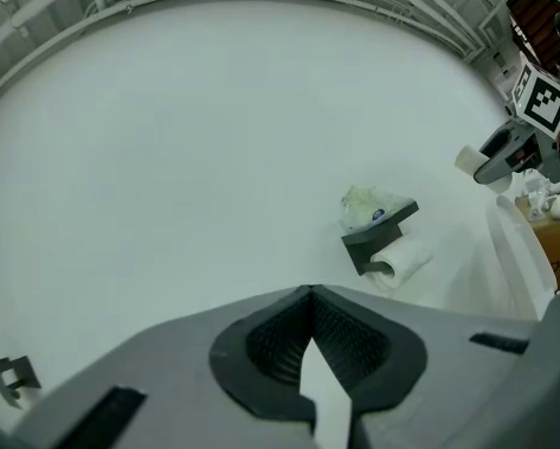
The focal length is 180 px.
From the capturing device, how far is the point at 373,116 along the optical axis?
46.9 cm

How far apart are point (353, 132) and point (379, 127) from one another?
11.8cm

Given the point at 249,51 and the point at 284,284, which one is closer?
the point at 284,284

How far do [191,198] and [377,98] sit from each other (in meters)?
0.69

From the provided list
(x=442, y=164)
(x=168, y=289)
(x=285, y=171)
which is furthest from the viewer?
(x=442, y=164)

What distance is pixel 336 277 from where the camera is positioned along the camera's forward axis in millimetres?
352

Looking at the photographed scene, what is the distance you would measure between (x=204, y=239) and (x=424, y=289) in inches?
20.84

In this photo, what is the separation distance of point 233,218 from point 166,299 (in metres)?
0.20

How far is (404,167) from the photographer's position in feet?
1.45

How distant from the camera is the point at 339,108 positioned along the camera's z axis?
0.45 m

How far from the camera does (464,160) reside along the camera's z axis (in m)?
0.18

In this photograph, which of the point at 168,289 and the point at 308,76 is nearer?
the point at 168,289

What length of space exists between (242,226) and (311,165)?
211 mm

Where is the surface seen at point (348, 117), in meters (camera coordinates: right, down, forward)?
(0.201, -0.319, 0.450)

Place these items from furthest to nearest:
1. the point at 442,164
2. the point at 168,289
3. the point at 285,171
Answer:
the point at 442,164, the point at 285,171, the point at 168,289

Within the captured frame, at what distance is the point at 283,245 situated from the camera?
0.35 meters

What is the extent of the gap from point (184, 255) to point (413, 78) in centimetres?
125.0

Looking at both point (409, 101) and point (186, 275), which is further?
point (409, 101)

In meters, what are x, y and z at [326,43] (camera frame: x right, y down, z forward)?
(0.185, -0.818, 0.549)

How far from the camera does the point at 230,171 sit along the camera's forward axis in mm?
366

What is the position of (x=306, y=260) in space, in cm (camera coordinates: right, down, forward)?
(5.1, 7.1, 35.2)

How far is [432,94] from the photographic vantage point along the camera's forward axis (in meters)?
0.60

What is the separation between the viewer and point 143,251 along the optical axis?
0.31 metres
